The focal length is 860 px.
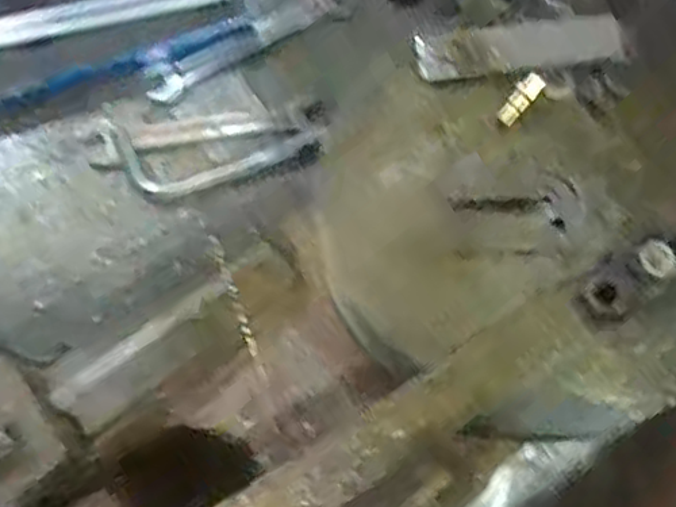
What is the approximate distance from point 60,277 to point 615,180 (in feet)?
1.056

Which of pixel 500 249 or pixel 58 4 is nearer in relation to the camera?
pixel 500 249

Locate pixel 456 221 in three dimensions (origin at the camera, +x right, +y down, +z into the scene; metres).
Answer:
(0.049, -0.013, 0.352)

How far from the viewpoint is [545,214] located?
35.2 cm

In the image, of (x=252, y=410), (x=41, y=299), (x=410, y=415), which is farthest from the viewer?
(x=41, y=299)

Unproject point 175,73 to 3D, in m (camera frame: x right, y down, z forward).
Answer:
(-0.100, -0.110, 0.542)

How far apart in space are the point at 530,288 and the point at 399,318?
54mm

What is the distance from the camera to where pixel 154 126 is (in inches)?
21.25

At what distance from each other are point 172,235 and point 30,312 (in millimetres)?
90

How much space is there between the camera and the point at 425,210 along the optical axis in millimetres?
353

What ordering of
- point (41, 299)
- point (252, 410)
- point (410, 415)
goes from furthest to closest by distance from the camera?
point (41, 299) → point (252, 410) → point (410, 415)

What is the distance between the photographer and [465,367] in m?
0.335

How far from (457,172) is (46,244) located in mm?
276

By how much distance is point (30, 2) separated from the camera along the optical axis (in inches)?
21.75

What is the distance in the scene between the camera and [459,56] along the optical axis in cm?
37.3

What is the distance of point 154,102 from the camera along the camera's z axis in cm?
53.8

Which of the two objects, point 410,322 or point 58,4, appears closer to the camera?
point 410,322

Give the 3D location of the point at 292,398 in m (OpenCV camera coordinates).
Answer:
(-0.020, 0.063, 0.379)

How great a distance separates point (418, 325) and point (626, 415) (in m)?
0.089

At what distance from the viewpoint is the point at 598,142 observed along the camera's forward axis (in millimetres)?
363

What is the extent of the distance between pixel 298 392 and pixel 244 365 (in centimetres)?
2.6

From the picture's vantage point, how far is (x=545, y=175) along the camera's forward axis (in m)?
0.360
